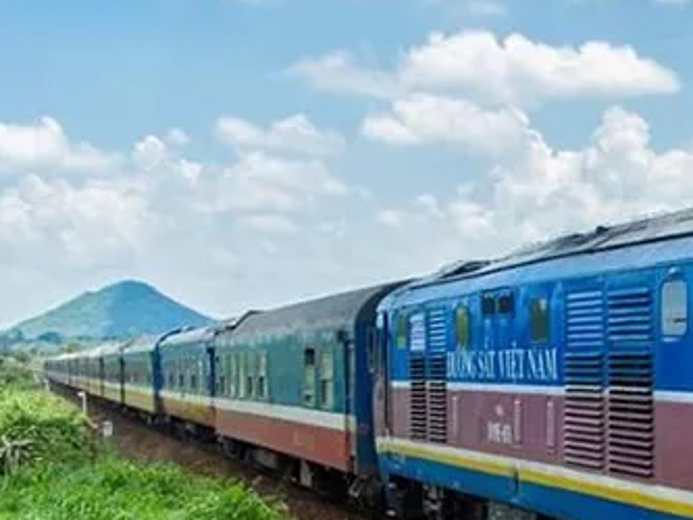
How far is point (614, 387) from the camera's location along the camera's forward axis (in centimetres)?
1129

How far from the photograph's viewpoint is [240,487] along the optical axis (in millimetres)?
17508

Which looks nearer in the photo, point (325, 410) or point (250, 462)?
point (325, 410)

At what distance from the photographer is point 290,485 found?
1041 inches

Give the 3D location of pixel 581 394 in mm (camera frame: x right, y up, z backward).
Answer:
(1762, -1006, -11983)

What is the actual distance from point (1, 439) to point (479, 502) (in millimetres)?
10109

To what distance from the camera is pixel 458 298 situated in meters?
15.7

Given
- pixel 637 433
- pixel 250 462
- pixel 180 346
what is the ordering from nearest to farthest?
pixel 637 433 < pixel 250 462 < pixel 180 346

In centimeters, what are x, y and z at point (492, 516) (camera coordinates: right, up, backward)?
(137, -243, -1510)

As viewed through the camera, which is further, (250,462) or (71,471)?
(250,462)

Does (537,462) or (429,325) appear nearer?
(537,462)

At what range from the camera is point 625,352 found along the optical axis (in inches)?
437

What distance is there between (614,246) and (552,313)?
0.90 metres

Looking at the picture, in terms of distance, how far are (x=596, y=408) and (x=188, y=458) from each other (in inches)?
902

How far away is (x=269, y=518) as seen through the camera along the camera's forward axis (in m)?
16.2

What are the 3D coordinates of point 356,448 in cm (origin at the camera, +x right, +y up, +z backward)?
(13, -241, -2065)

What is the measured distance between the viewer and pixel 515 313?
1369 cm

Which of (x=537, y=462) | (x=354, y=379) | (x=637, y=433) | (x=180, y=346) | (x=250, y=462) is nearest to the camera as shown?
(x=637, y=433)

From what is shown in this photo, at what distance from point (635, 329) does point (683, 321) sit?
0.89 meters

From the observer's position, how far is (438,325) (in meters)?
16.6

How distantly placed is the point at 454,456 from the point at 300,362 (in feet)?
27.7

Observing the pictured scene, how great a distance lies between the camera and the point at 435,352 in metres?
16.6

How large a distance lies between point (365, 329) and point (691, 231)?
10.2 metres
